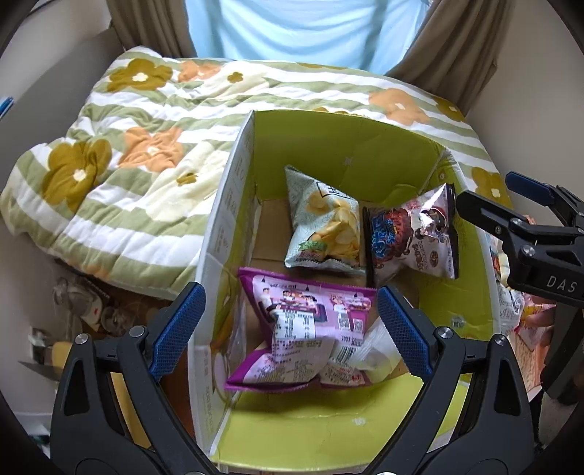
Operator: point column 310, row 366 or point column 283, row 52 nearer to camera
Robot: point column 310, row 366
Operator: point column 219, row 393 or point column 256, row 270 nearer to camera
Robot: point column 219, row 393
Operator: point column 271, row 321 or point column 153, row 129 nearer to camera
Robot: point column 271, row 321
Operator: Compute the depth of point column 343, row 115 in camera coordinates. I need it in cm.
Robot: 22.0 centimeters
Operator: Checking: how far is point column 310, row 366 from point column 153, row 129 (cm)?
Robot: 80.5 centimeters
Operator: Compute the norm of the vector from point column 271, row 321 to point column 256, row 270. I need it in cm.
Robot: 5.6 centimeters
